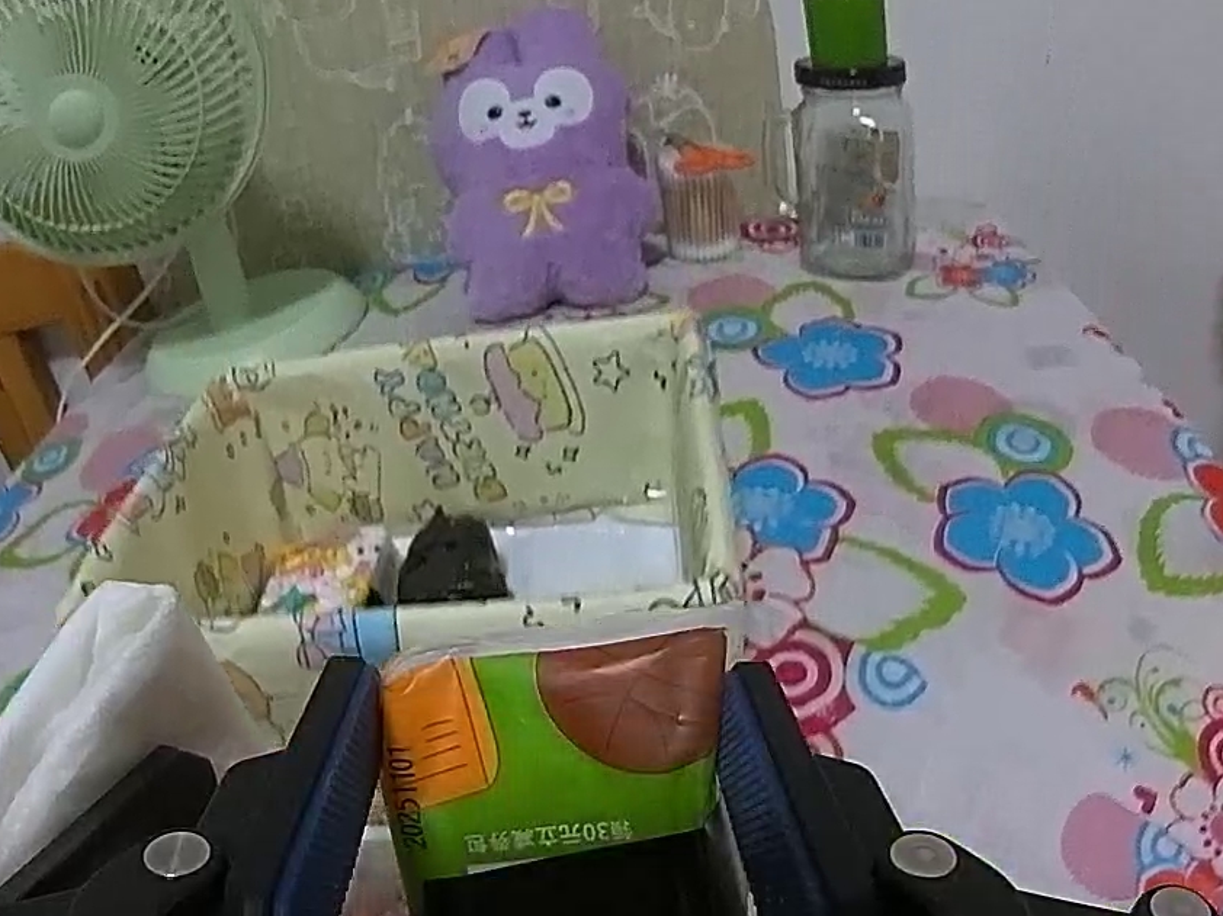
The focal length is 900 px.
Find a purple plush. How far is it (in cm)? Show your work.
Location: (551, 206)
Opposite edges: (444, 176), (626, 148)
Apparent size = √((626 - 444)² + (176 - 148)²) = 184 px
Physical size ≈ 12.4 cm
Distance = focal length · physical size / apparent size = 900 · 12.4 / 184 = 60.7 cm
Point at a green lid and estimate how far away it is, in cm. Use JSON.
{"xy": [841, 16], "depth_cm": 47.1}
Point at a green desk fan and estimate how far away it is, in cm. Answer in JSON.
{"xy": [99, 76], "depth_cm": 42.3}
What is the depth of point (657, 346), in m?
0.330
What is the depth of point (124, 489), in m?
0.492
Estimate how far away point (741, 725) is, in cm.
10.2
